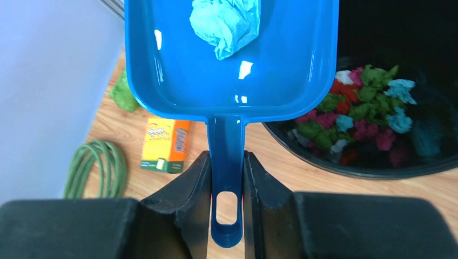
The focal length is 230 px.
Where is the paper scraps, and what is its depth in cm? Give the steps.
Location: (227, 24)
Opposite edges: (193, 29), (258, 29)
Apparent size = 258 - 193 = 65 px
Physical size ≈ 4.1 cm
Depth = focal length * physical size / apparent size = 230 * 4.1 / 65 = 14.5 cm
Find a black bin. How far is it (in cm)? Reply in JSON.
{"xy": [324, 161], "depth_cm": 19.9}
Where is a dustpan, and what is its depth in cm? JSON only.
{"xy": [179, 69], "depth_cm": 14.9}
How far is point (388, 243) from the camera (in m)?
0.030
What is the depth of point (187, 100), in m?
0.149
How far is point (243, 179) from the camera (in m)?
0.129
